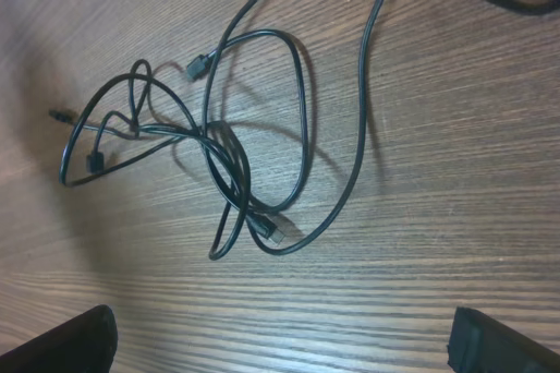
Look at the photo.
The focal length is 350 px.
How do I get my jaws over to the plug at (198, 67)? Need all three directions. Give it in millimeters.
left: 62; up: 51; forward: 179
